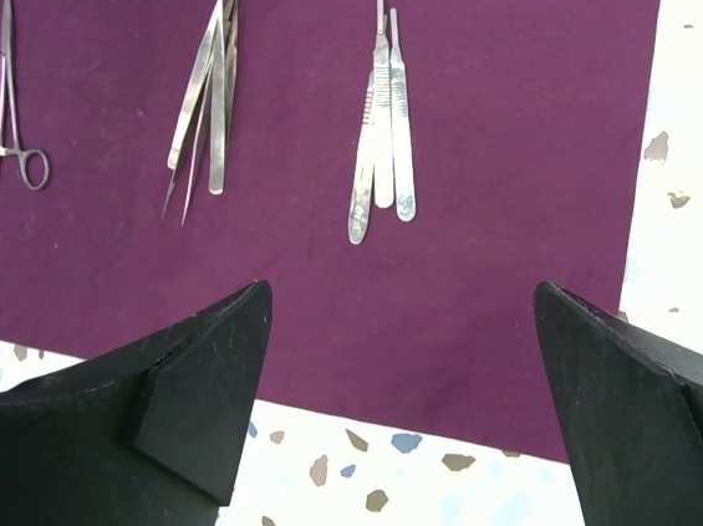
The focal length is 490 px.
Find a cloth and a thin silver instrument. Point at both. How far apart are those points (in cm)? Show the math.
Cloth: at (403, 330), depth ~ 29.0 cm
Thin silver instrument: at (401, 121), depth ~ 28.7 cm
Gap across the image ~ 12.3 cm
Depth gap = 29.0 - 28.7 = 0.3 cm
Straight-line distance = sqrt(gap across the image**2 + depth gap**2) = sqrt(12.3**2 + 0.3**2) = 12.3 cm
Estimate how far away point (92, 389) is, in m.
0.068
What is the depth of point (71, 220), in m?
0.338
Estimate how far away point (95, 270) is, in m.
0.335
